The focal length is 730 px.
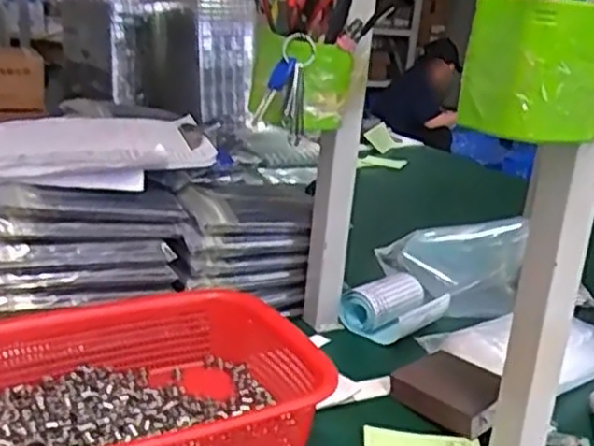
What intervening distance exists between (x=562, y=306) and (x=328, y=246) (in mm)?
314

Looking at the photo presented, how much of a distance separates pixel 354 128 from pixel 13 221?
34.6cm

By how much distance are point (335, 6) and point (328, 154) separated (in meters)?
0.15

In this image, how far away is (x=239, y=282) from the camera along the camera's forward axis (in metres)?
0.80

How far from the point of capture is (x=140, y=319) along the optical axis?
2.191 ft

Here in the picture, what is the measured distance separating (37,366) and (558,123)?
465 millimetres

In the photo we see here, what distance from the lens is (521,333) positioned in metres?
0.55

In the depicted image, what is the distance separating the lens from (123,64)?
2.20 meters

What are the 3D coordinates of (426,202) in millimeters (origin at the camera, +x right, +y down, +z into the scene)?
(327, -52, 1848)

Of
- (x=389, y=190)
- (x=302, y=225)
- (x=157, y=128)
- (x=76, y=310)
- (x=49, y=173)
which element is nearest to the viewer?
(x=76, y=310)

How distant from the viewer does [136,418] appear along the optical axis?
0.56m

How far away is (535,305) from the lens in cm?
53.0

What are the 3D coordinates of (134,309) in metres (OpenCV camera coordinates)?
(-0.148, 0.079, 0.664)

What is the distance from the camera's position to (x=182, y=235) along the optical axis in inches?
30.35

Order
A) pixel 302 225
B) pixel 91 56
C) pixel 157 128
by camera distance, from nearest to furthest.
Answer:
pixel 302 225, pixel 157 128, pixel 91 56

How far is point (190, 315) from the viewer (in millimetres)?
689

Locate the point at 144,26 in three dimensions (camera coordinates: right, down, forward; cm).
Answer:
(-45.1, -57.9, 216.2)

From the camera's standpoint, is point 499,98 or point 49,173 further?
point 49,173

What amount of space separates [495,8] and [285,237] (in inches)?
16.21

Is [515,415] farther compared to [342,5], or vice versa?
[342,5]

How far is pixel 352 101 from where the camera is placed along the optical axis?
737 millimetres

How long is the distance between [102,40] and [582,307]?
1.82 meters

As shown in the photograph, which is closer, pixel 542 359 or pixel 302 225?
pixel 542 359
